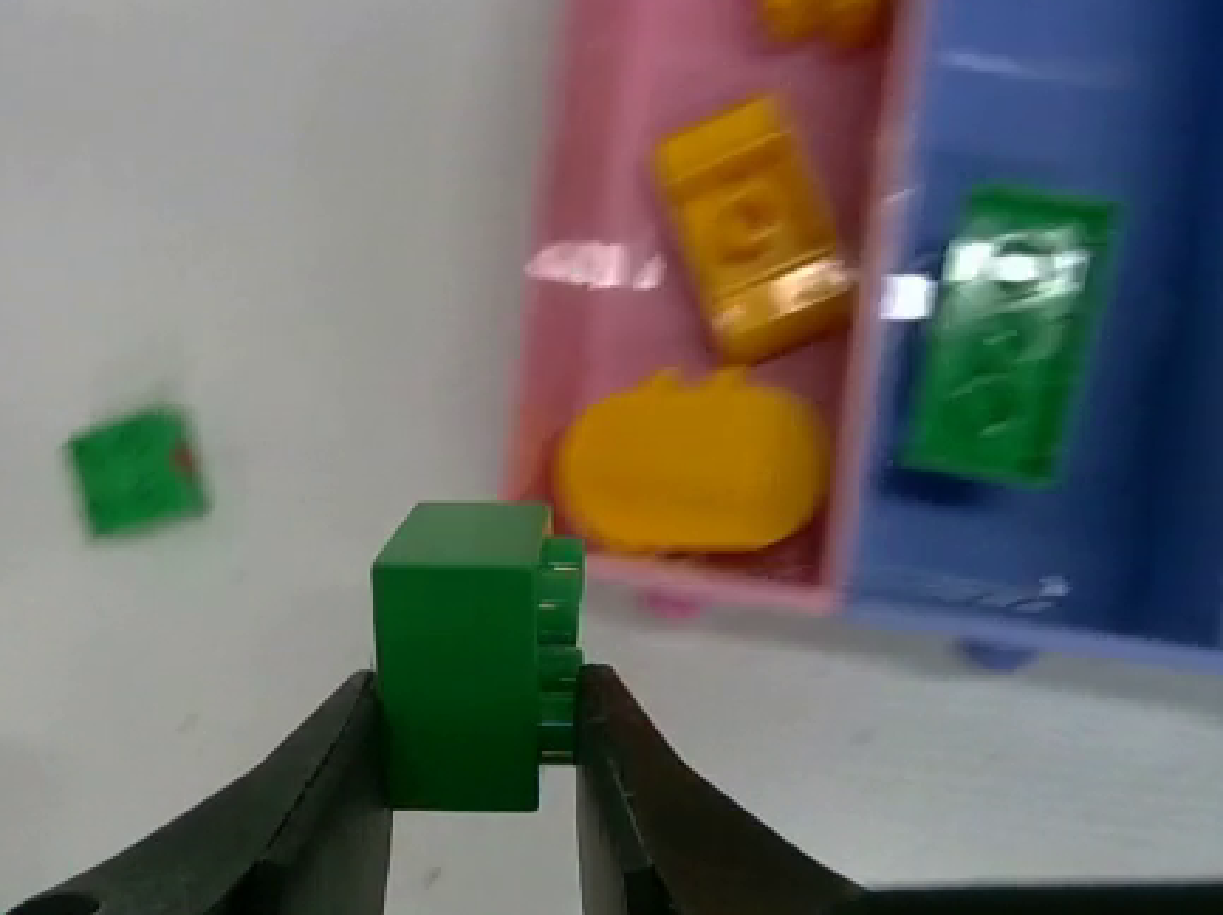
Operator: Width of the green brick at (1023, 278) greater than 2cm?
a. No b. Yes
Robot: b
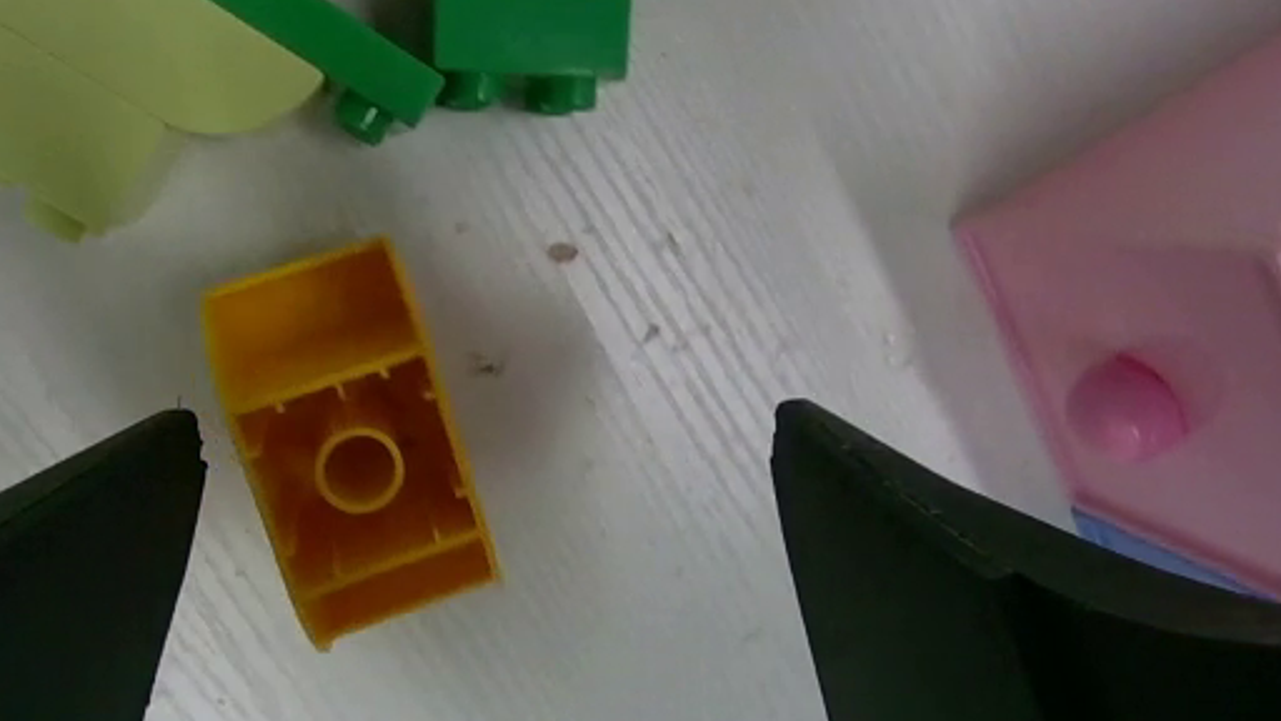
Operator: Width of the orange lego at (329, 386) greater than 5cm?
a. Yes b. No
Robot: b
